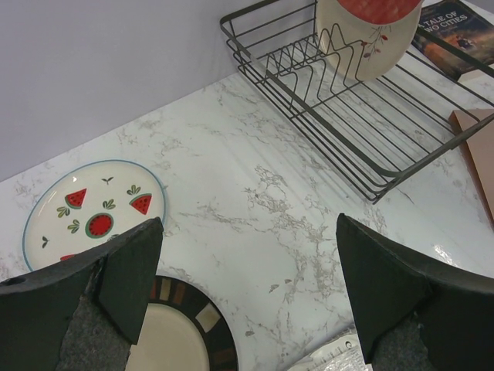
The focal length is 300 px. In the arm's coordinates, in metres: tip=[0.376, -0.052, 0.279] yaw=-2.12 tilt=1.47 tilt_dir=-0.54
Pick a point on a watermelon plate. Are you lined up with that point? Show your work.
Watermelon plate: pixel (93, 209)
Spot straight below the gripper: (270, 321)
Gap right in the image ≈ -0.262 m
Gap up in the image ≈ 0.161 m
Image right, in the arm's axes = (cos(yaw), sin(yaw)) = (cos(-2.12), sin(-2.12)) = (-0.522, -0.853)
Image up, in the arm's axes = (-sin(yaw), cos(yaw)) = (0.853, -0.522)
Move = gap right × image right + gap up × image up = -0.262 × (-0.522, -0.853) + 0.161 × (0.853, -0.522) = (0.274, 0.139) m
Target = tip + move = (0.376, -0.052) + (0.274, 0.139) = (0.650, 0.087) m
Distance to move = √(0.274² + 0.139²) = 0.307 m
Lined up (within 0.02 m)? 0.307 ≥ 0.02, so no
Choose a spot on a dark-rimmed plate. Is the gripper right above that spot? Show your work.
Dark-rimmed plate: pixel (186, 325)
Spot straight below the gripper: (270, 321)
Gap right in the image ≈ -0.101 m
Gap up in the image ≈ -0.005 m
Image right, in the arm's axes = (cos(yaw), sin(yaw)) = (cos(-2.12), sin(-2.12)) = (-0.522, -0.853)
Image up, in the arm's axes = (-sin(yaw), cos(yaw)) = (0.853, -0.522)
Move = gap right × image right + gap up × image up = -0.101 × (-0.522, -0.853) + (-0.005) × (0.853, -0.522) = (0.048, 0.089) m
Target = tip + move = (0.376, -0.052) + (0.048, 0.089) = (0.424, 0.037) m
Distance to move = √(0.048² + 0.089²) = 0.101 m
Lined up (within 0.02 m)? 0.101 ≥ 0.02, so no
